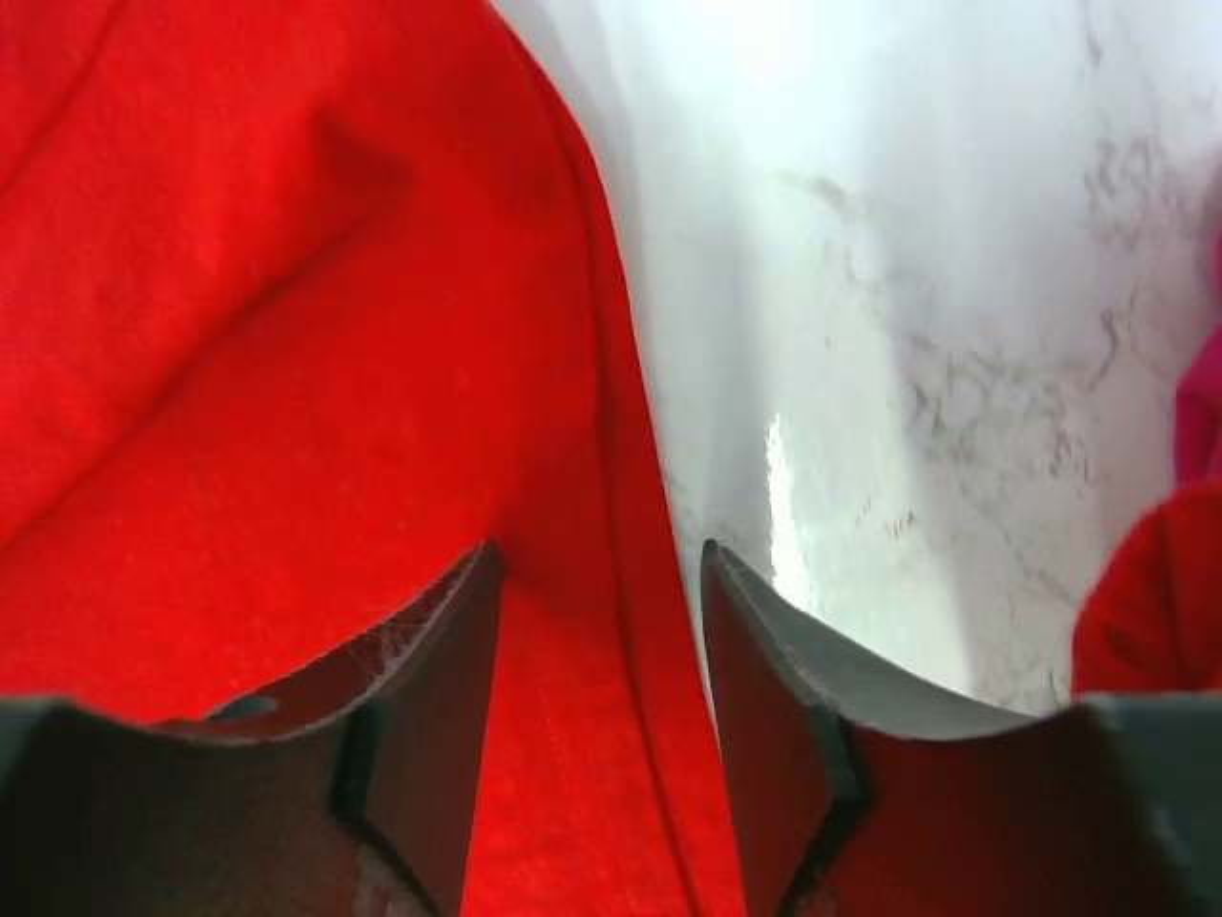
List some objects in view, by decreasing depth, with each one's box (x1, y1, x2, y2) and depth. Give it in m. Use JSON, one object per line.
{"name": "red cloth", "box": [0, 0, 741, 917], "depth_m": 0.143}
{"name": "pink cloth", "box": [1174, 239, 1222, 483], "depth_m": 0.133}
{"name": "red cloth", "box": [1071, 481, 1222, 695], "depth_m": 0.110}

